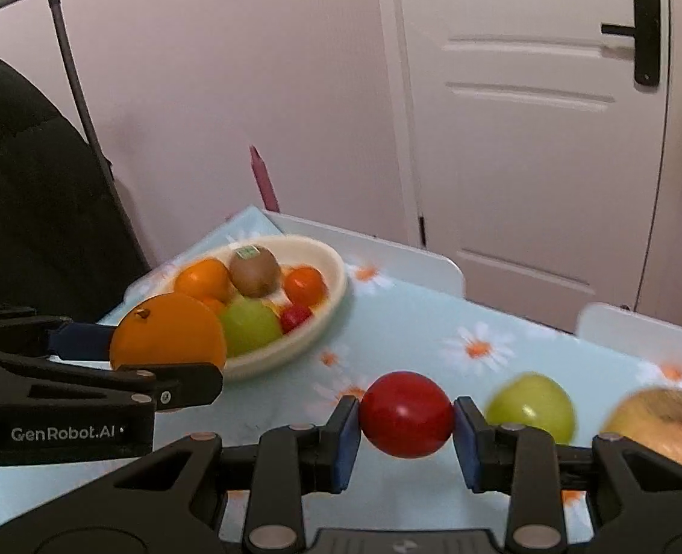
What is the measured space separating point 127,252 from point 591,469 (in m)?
0.806

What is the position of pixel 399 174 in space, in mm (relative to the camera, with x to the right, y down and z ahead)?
(194, -348, 1494)

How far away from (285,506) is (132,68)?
0.933 m

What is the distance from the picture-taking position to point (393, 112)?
1.373 meters

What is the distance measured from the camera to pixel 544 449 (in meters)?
0.079

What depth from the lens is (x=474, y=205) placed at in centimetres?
136.6

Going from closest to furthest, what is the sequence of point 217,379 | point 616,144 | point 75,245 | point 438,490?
point 217,379 → point 438,490 → point 75,245 → point 616,144

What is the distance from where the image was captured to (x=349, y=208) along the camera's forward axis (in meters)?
1.363

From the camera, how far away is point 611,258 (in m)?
1.107

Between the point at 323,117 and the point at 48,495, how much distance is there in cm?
111.6

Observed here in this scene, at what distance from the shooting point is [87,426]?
10.9 cm

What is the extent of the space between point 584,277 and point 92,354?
1.318 m

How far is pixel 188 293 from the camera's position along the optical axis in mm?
406

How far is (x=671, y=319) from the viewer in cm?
104.8

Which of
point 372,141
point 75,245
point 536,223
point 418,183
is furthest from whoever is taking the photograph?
point 418,183

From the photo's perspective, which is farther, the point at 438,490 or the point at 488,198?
the point at 488,198

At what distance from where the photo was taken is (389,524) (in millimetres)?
225

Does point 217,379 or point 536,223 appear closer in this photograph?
point 217,379

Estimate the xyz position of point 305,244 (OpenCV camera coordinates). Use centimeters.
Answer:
(-3.7, -3.3, 45.8)

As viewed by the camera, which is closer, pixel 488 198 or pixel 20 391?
pixel 20 391

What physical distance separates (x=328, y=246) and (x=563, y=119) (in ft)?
2.980

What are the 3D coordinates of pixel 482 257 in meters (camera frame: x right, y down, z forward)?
(0.468, -0.068, 1.449)

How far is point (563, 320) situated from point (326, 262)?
1.179 meters
